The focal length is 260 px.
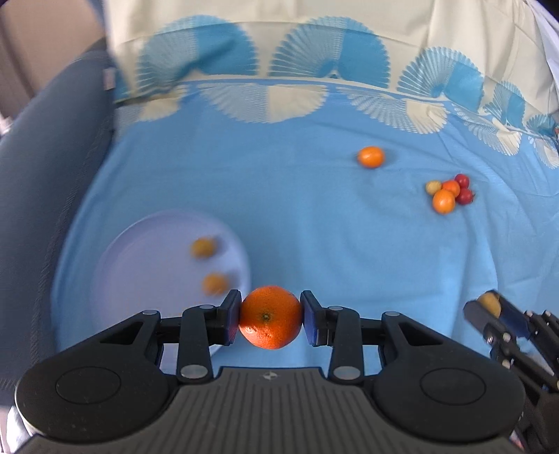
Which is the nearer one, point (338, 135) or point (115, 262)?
point (115, 262)

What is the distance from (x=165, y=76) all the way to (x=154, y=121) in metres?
0.107

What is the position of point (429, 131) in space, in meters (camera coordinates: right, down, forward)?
(0.314, -0.206, 0.424)

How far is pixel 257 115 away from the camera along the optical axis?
42.8cm

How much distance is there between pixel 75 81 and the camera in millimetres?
321

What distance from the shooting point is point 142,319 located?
0.082 metres

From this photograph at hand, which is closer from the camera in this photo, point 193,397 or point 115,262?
point 193,397

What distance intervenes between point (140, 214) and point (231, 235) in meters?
0.140

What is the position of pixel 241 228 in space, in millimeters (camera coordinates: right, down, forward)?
(-39, -7, 326)

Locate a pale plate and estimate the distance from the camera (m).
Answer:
(140, 265), 0.290 m

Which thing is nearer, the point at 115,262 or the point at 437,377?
the point at 437,377

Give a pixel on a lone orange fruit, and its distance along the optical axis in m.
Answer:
(371,156), 0.358 m

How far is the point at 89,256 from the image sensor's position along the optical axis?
0.302 m

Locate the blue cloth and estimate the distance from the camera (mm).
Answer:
(314, 227), 327 mm

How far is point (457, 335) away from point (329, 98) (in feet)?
1.516

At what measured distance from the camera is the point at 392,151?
392 mm

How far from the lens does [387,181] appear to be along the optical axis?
0.363 meters

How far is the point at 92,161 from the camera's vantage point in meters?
0.371

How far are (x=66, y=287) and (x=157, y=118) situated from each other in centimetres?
34.2

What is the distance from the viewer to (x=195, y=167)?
0.373 meters
